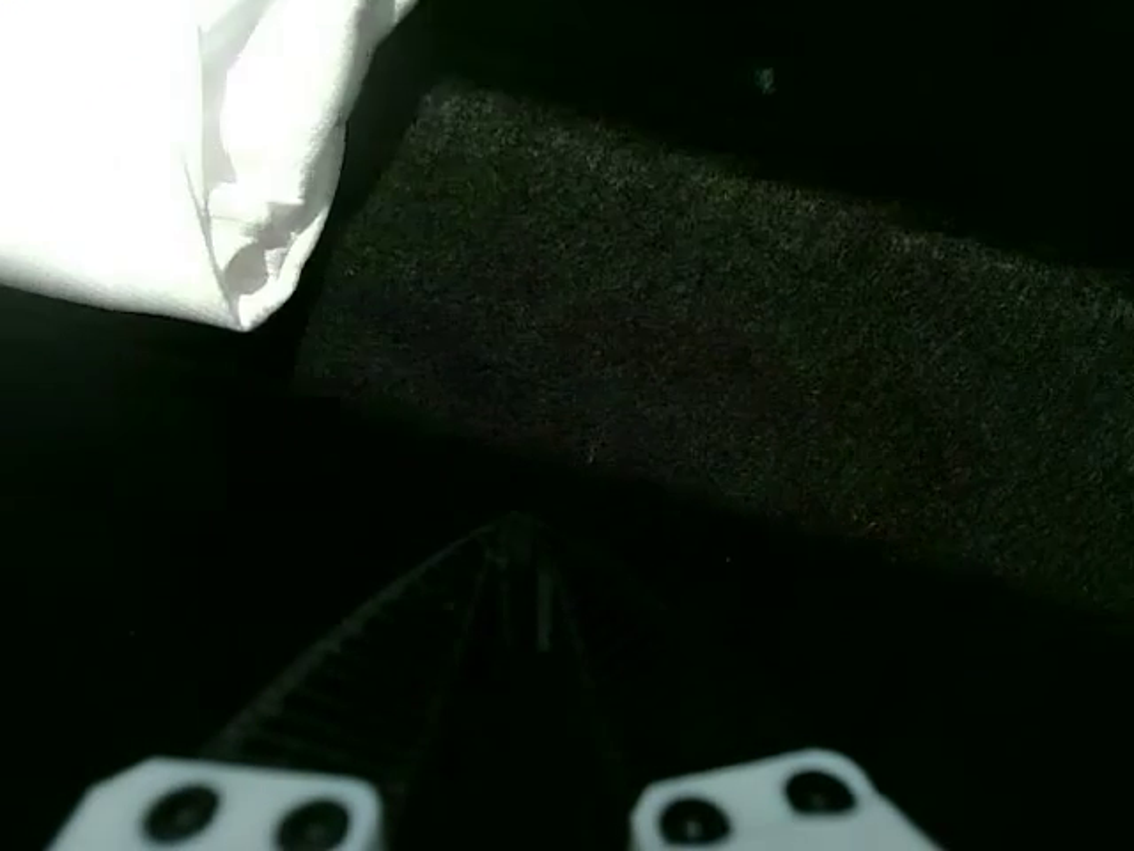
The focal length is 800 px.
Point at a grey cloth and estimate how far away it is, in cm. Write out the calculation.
Pixel: (580, 291)
Opposite edges: (713, 496), (799, 190)
Apparent size = √((799 - 713)² + (496 - 190)²) = 318 px
Actual size ≈ 7.7 cm
Depth = focal length · actual size / apparent size = 800 · 7.7 / 318 = 19.4 cm
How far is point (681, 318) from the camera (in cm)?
19.6
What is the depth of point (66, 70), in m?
0.165
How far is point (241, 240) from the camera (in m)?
0.178
